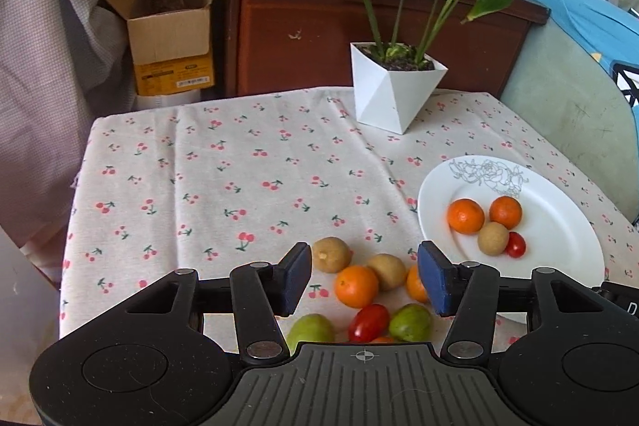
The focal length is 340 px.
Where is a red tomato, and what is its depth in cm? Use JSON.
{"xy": [368, 322], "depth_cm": 19.7}
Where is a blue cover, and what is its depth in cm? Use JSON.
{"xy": [618, 70], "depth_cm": 37.1}
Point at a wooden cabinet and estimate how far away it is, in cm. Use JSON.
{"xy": [319, 33], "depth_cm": 37.1}
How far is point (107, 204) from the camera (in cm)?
22.4
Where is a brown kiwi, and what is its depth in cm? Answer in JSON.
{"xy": [493, 238], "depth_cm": 26.2}
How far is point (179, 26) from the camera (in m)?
0.397
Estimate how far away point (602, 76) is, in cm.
39.9
